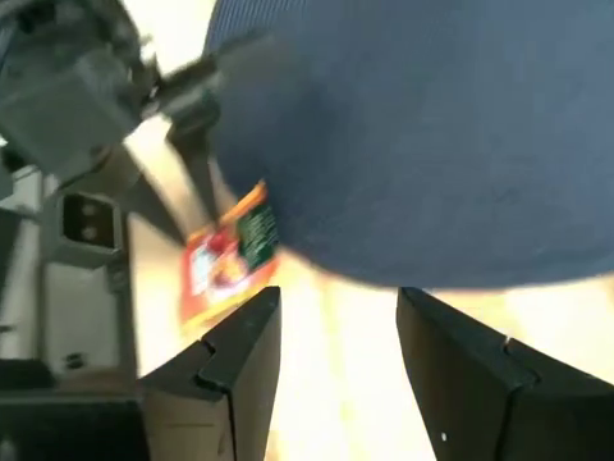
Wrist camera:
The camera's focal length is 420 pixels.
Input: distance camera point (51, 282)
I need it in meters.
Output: 0.330 m.
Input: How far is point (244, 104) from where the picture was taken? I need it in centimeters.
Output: 28.2 cm.
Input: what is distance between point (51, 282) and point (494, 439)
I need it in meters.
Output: 0.356 m.
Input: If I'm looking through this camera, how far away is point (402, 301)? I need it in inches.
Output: 3.9 in.
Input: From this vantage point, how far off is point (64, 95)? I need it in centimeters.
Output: 17.7 cm.
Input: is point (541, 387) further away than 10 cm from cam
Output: No.
